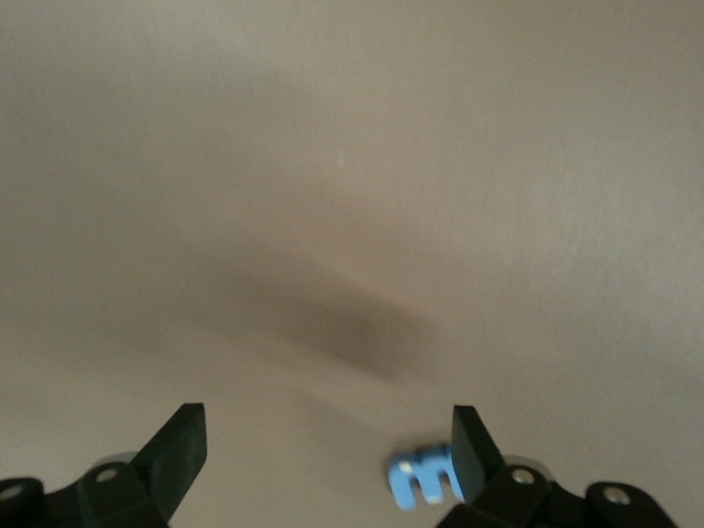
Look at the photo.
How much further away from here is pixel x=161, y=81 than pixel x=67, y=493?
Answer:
0.064m
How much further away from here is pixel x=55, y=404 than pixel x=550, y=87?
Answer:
0.051m
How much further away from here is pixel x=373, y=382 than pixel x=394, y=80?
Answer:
0.031m
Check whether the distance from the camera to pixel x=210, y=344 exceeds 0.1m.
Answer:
yes
